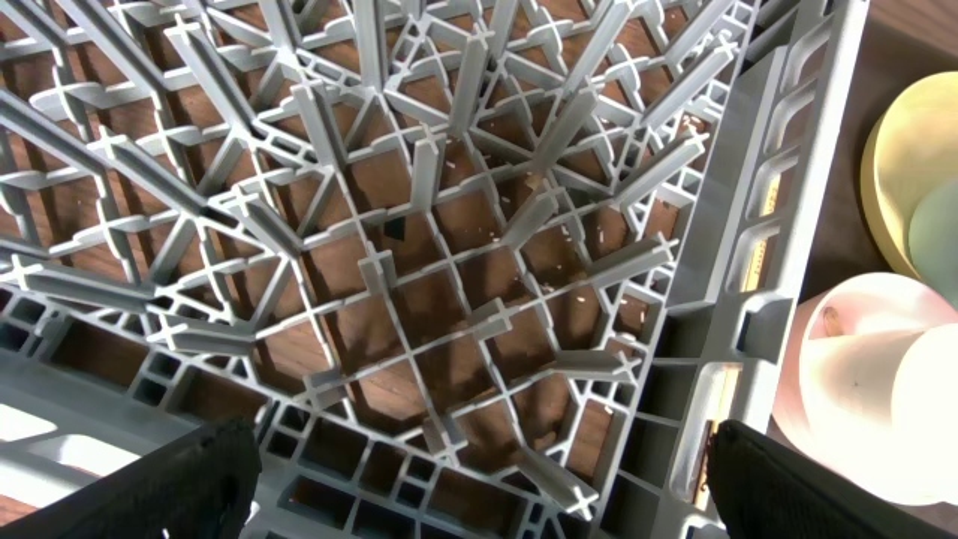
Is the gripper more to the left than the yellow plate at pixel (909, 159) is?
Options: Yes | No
Yes

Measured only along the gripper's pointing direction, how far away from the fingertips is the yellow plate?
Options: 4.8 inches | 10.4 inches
10.4 inches

